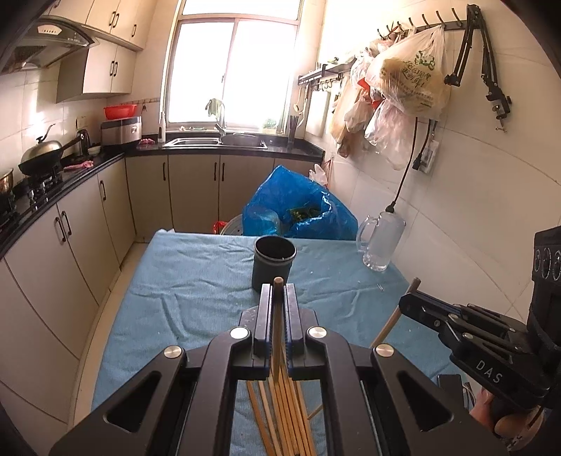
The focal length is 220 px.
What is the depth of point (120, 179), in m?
1.160
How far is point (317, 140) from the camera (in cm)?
152.2
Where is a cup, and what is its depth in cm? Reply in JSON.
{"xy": [274, 261], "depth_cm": 38.3}
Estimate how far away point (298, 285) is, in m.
0.471
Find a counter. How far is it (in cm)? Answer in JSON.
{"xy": [196, 280], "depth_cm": 43.1}
